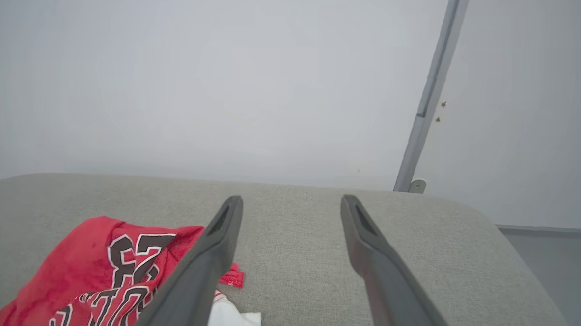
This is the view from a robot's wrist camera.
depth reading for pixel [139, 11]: 49.6 cm.
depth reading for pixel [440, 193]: 74.7 cm.
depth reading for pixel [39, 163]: 71.8 cm.
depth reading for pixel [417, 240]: 37.1 cm.
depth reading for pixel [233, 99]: 57.5 cm.
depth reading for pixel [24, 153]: 70.2 cm.
